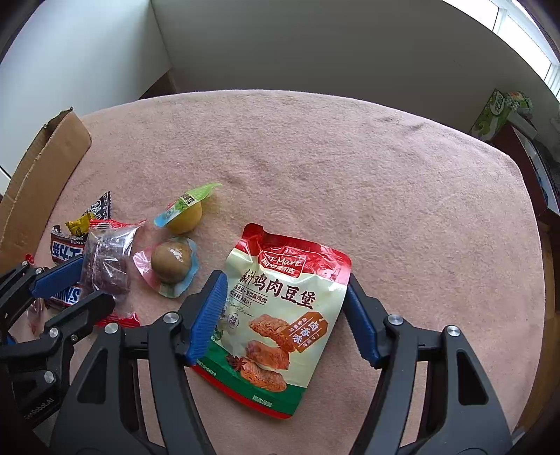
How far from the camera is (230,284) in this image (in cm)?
11.0

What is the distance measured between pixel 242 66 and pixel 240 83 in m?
0.068

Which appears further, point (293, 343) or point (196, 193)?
point (196, 193)

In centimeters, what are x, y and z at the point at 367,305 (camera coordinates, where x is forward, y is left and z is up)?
(8.4, -3.8, -3.7)

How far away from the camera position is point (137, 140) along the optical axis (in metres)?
0.183

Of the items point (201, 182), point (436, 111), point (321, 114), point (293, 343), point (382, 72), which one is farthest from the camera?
point (436, 111)

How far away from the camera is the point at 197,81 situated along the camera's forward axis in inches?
24.23

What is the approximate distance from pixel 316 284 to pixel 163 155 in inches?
6.63

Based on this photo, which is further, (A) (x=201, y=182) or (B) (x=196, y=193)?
(A) (x=201, y=182)

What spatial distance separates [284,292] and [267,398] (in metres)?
0.057

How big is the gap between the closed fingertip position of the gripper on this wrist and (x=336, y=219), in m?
0.051

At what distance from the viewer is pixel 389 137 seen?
0.168m

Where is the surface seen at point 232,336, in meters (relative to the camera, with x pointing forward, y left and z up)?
(0.096, 0.024, -0.058)

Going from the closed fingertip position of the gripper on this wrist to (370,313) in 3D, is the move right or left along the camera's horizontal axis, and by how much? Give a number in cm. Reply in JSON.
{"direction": "right", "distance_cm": 3.6}

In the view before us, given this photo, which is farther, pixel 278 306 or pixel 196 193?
pixel 196 193

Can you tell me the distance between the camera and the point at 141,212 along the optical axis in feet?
0.476

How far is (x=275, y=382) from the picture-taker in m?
0.081

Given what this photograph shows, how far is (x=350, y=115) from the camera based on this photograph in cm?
18.1

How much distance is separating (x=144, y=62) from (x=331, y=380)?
0.808 meters

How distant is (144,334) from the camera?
0.063 m

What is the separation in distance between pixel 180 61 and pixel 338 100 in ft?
2.245

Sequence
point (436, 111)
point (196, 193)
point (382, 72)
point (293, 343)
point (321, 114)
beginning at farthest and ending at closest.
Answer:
point (436, 111) > point (382, 72) > point (321, 114) > point (196, 193) > point (293, 343)

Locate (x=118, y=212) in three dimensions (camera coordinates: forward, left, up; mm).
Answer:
(146, 139, 7)

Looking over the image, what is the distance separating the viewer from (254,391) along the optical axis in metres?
0.080

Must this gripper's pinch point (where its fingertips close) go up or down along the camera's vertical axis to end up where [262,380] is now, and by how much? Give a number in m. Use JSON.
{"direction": "down", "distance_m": 0.040}

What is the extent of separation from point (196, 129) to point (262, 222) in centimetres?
11.9

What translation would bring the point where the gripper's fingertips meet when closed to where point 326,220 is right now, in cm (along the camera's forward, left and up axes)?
(0.7, -2.8, 3.7)
